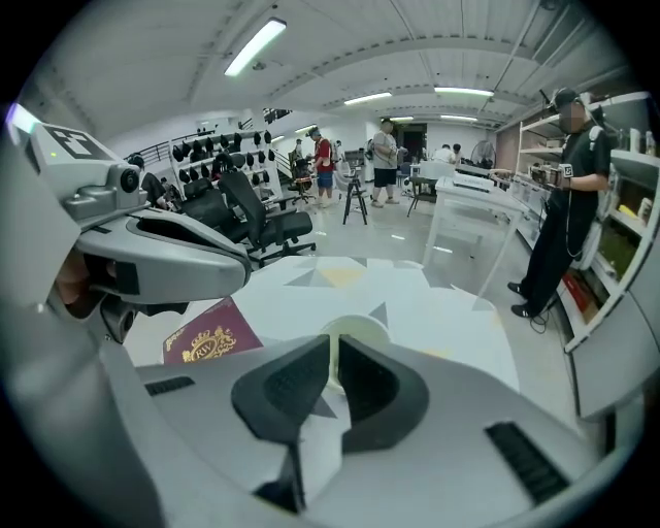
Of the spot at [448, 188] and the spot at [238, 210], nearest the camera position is the spot at [448, 188].
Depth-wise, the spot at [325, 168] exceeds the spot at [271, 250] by 0.91 m.
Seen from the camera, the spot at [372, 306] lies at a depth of 0.25 m.
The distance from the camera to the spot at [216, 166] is 2.10 m.
